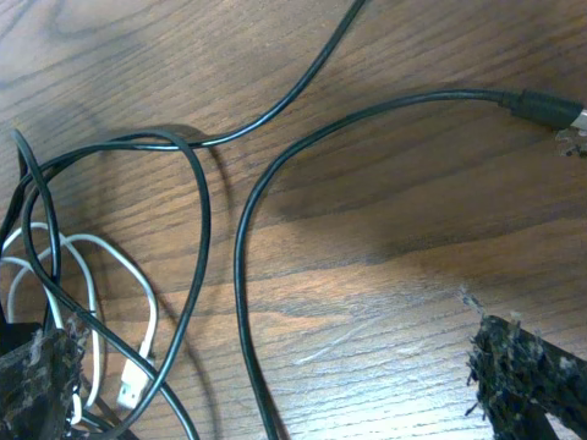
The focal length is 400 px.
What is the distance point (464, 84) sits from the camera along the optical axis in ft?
0.574

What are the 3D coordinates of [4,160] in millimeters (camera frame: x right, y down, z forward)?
(-211, -43, 272)

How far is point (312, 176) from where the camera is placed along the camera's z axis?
0.629ft

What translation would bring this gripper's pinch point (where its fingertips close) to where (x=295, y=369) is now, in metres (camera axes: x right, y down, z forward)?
(0.008, 0.034, 0.086)

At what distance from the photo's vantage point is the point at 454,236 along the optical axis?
0.167 meters

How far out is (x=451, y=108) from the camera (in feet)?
0.575

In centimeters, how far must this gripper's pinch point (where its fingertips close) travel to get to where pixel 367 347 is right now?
8.9

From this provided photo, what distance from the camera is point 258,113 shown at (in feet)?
0.677

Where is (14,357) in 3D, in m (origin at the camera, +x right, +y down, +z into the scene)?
(-0.054, 0.027, 0.072)

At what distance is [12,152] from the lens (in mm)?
270

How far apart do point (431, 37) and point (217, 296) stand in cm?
15.9

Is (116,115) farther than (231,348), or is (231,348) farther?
(116,115)

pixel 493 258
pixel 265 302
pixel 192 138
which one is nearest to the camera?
pixel 493 258

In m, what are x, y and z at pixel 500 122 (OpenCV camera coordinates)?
(0.084, -0.040, 0.168)

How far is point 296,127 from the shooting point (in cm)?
19.8

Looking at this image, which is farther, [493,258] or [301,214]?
[301,214]

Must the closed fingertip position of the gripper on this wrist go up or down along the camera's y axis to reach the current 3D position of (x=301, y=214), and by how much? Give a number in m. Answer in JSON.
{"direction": "up", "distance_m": 0.037}

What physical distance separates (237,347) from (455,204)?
11.8cm

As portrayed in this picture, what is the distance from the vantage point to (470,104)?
0.173 metres

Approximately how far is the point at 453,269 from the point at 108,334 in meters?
0.173

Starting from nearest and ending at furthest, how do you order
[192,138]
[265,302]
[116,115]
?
[265,302] < [192,138] < [116,115]

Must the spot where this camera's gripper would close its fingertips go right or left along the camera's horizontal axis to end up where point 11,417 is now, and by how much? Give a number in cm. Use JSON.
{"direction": "left", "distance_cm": 4.4}

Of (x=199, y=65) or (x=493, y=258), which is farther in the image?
(x=199, y=65)

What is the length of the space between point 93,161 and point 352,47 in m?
0.169

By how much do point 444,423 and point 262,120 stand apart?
0.515ft

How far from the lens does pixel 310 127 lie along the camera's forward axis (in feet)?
0.642
